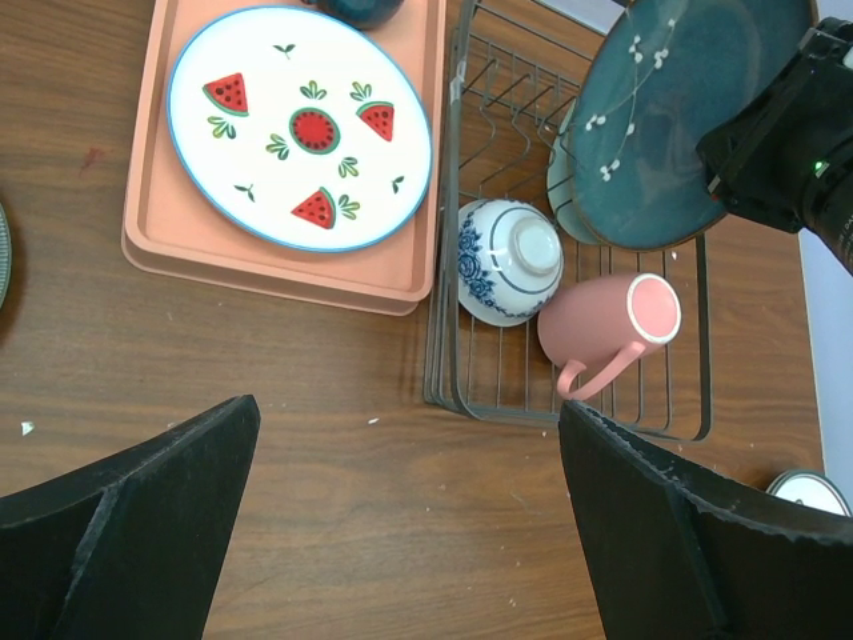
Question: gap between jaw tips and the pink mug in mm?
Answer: About 325 millimeters.

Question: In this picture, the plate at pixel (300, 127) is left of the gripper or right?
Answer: Hmm, left.

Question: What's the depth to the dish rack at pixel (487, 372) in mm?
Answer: I'd estimate 482 millimeters.

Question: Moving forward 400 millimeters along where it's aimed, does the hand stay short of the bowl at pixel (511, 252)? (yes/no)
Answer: no

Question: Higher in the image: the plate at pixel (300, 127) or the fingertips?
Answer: The plate at pixel (300, 127) is higher in the image.

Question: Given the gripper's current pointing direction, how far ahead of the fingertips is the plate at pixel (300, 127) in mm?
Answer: About 311 millimeters.

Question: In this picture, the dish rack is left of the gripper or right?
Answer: Easy: right.

